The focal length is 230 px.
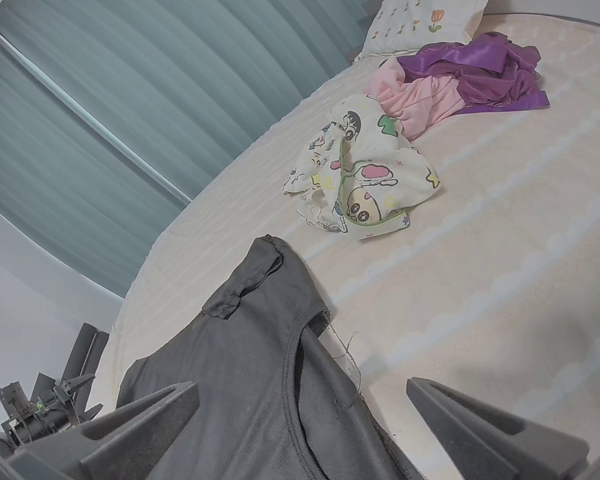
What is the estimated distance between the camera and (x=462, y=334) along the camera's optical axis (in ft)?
0.424

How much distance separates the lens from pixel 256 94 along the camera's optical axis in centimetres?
128.0

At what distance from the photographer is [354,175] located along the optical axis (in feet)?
0.802

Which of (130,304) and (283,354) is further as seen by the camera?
(130,304)

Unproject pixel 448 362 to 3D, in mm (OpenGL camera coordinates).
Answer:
(102, -80, -124)

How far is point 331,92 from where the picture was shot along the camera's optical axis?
817 mm

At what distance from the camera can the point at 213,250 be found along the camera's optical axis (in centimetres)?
52.3

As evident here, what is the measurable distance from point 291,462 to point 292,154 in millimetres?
604

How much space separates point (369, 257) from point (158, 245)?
4.351 ft

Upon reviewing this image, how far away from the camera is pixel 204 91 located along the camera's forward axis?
3.991ft

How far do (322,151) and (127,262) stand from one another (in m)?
2.288

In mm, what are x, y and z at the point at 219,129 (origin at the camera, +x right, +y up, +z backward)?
(-507, 719, -1371)

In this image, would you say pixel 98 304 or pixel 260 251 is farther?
pixel 98 304

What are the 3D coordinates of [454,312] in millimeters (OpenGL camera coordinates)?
(114, -50, -142)

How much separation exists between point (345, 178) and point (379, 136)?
6.0cm

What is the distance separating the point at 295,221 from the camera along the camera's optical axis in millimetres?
358

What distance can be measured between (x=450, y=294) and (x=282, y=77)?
1.503 metres

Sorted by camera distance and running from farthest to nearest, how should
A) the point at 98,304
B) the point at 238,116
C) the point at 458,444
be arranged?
1. the point at 98,304
2. the point at 238,116
3. the point at 458,444

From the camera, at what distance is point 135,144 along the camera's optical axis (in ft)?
4.283

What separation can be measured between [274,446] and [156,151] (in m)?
1.741

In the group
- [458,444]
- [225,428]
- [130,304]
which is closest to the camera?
[458,444]

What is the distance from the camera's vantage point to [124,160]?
4.408 feet

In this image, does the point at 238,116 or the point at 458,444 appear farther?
the point at 238,116
